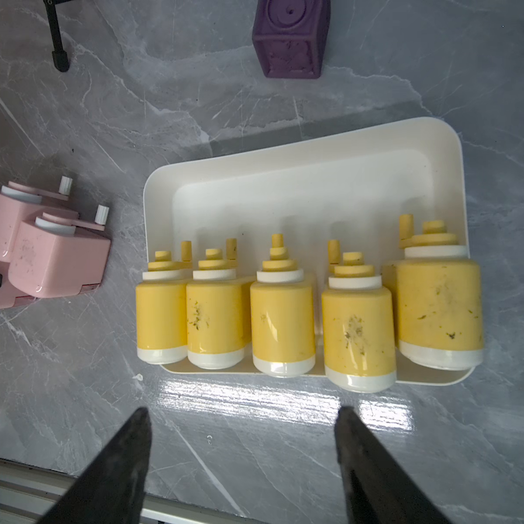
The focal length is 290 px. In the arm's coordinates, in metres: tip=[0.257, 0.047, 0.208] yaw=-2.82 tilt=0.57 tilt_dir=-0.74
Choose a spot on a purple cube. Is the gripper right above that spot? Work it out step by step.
Purple cube: pixel (292, 22)
Where the gripper would land: (293, 340)
Error right in the image ~ -0.005 m
Error up in the image ~ 0.231 m
Image right, in the arm's axes = (cos(yaw), sin(yaw)) = (cos(-2.82), sin(-2.82)) = (-0.949, -0.316)
Image up, in the arm's axes = (-sin(yaw), cos(yaw)) = (0.316, -0.949)
Move = error right * image right + error up * image up = -0.005 * (-0.949, -0.316) + 0.231 * (0.316, -0.949) = (0.078, -0.218) m
Target = tip + move = (0.257, 0.047) + (0.078, -0.218) = (0.335, -0.171) m
Distance to move = sqrt(0.078**2 + (-0.218)**2) = 0.232 m
Lined up (within 0.02 m)? 0.232 >= 0.02, so no
